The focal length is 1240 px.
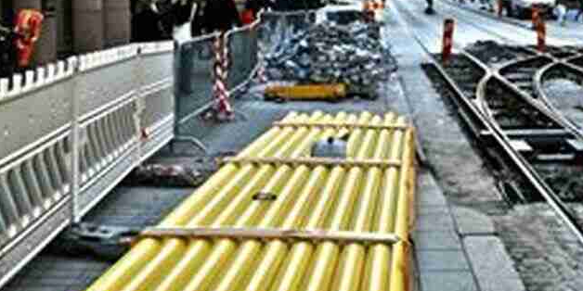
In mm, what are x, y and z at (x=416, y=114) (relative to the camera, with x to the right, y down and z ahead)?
(1872, -464, 18577)

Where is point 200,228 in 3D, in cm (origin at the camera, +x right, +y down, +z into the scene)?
(-44, 40, 614)

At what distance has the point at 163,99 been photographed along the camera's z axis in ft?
42.2

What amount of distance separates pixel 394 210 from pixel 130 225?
293 centimetres

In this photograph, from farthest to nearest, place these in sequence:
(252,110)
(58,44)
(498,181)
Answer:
(58,44)
(252,110)
(498,181)

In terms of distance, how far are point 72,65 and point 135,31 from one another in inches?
420

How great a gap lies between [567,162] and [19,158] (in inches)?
302

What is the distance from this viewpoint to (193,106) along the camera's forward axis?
15.0 meters

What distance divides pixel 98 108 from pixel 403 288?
4681mm

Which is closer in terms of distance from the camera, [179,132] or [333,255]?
[333,255]

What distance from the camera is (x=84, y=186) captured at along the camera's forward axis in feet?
30.0

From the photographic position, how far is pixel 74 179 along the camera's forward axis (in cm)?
874

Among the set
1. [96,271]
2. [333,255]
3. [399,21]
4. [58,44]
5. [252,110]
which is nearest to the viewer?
[333,255]

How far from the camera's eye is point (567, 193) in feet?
37.8

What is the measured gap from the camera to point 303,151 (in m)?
9.09

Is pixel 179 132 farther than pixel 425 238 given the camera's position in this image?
Yes

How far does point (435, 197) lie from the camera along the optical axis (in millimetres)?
10644

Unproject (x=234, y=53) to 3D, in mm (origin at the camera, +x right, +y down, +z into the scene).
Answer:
(-870, -1415, 19119)

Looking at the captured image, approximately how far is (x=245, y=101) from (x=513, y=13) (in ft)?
154

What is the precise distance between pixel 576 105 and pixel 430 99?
252 centimetres

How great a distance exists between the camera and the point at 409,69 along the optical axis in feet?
92.1

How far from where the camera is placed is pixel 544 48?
33.4 metres

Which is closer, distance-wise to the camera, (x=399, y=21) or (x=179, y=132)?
(x=179, y=132)
